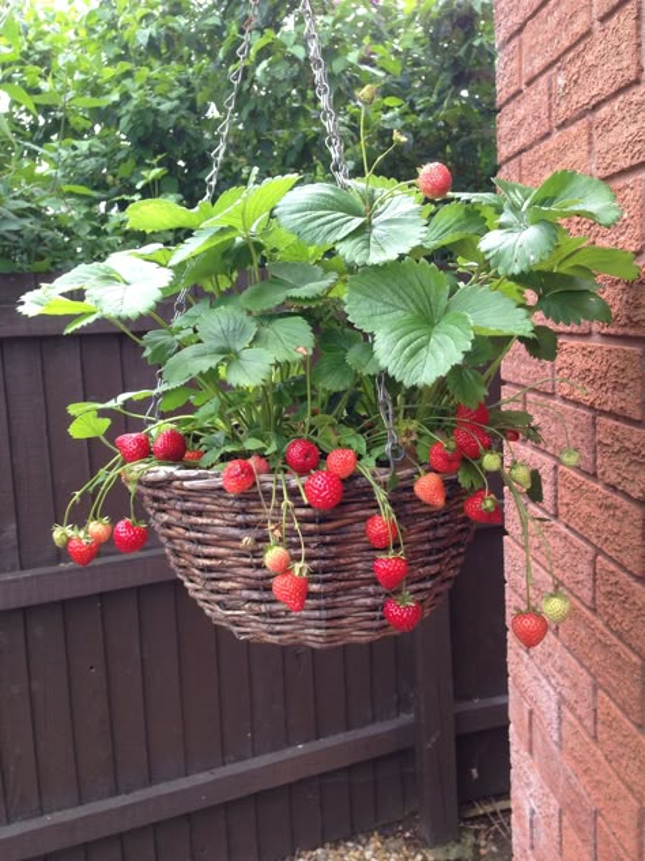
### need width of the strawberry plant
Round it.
My estimate is 0.6 meters.

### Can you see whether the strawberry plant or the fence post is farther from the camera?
The fence post lies farther out.

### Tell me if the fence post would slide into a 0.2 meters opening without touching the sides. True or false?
True

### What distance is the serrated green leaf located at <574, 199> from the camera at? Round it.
It's roughly 1.2 meters from the lens.

